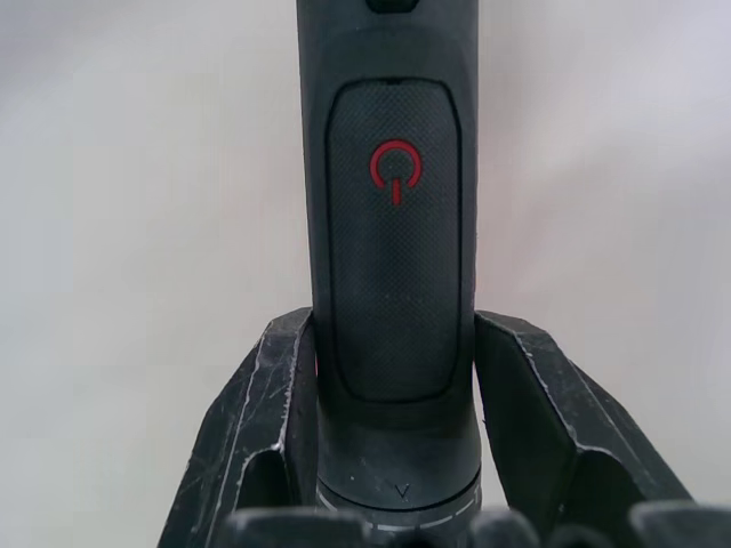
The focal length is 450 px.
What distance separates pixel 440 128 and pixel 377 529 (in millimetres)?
75

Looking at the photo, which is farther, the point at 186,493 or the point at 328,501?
the point at 328,501

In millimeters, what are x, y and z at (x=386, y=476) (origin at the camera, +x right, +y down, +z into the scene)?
(3, 40, 86)

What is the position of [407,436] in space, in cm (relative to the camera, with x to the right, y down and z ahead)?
(0.7, 3.2, 8.6)

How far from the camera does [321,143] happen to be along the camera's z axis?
0.08 m

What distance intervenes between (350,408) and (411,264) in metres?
0.03

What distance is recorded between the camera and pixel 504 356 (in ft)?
0.27

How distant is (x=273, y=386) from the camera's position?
0.07 metres

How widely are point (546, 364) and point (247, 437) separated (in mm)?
47

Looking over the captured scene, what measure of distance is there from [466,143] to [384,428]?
0.06 meters

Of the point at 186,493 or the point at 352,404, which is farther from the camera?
the point at 352,404

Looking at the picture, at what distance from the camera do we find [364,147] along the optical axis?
0.07 meters

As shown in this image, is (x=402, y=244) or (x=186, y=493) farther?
(x=402, y=244)

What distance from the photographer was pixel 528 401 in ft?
0.23

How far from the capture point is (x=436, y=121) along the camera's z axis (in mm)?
75

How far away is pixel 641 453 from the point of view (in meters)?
0.06

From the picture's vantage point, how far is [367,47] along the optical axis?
0.236 ft

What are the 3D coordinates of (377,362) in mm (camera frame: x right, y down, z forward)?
(2, 17, 83)

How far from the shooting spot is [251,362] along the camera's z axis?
0.248 ft

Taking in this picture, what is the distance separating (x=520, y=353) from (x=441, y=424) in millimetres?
22
